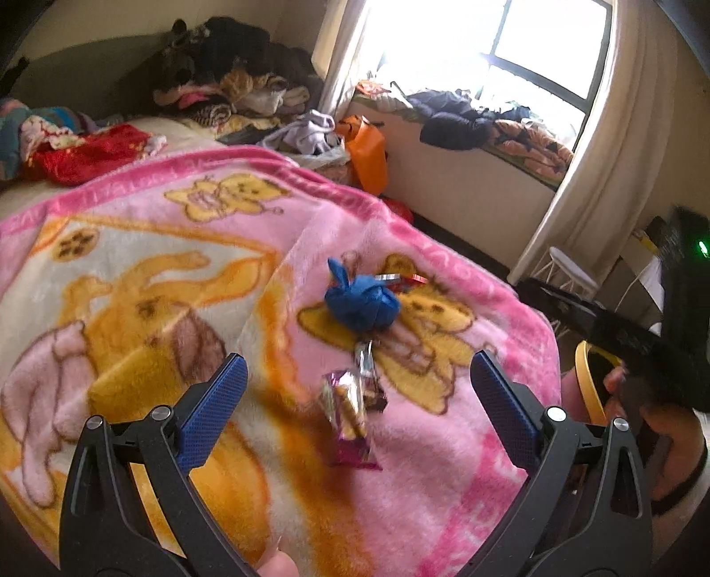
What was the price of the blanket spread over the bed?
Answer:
I can't tell what the blanket cost from a photo.
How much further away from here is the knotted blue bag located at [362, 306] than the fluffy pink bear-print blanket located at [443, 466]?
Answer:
Approximately 89 mm.
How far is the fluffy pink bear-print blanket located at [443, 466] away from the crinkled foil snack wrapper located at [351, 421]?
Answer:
Approximately 91 mm.
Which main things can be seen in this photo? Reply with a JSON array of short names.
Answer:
["pink cartoon-print blanket", "knotted blue bag", "shiny wrappers", "pile of clothes", "orange bag", "window", "curtains", "black gripper jaws", "hand"]
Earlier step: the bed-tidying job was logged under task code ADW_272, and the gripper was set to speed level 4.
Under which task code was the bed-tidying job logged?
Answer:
ADW_272
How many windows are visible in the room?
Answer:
One window
